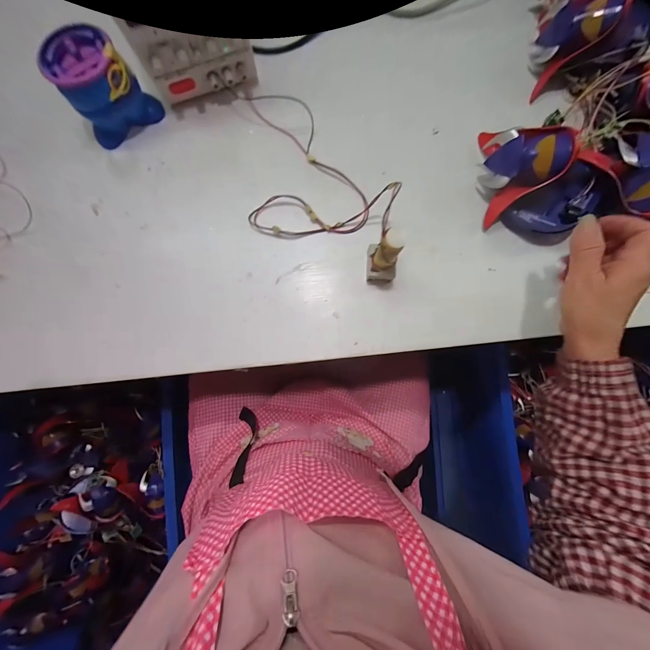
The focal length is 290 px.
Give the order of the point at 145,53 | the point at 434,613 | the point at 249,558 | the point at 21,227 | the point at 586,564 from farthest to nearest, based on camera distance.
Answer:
the point at 21,227
the point at 145,53
the point at 586,564
the point at 249,558
the point at 434,613

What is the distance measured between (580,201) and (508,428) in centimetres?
35.9

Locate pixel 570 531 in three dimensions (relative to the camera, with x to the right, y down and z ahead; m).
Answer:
(0.235, 0.198, 0.276)

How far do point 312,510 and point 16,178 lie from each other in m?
0.513

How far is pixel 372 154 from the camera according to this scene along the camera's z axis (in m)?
0.411

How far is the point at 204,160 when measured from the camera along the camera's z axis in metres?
0.384

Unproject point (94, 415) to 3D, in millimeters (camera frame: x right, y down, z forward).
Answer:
(-462, 181, 579)

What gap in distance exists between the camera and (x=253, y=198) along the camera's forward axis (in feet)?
1.235

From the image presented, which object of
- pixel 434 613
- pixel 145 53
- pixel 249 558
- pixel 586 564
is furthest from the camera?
pixel 145 53

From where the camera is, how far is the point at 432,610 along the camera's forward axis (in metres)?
0.178

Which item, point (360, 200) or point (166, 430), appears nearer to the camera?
point (360, 200)

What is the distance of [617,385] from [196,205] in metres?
0.490

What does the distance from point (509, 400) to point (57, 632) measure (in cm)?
98.0

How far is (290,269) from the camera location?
0.374m

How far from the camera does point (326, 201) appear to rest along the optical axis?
1.229ft

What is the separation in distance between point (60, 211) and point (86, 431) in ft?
1.626

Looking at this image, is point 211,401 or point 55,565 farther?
point 55,565

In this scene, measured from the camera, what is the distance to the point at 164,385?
1.905ft

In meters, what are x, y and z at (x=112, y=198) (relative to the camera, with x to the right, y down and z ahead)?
(-0.278, -0.165, 0.377)

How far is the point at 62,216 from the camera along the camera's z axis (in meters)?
0.363

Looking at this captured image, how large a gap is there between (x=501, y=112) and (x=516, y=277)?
0.757ft

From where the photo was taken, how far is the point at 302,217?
1.219ft

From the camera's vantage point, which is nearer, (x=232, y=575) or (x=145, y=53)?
(x=232, y=575)
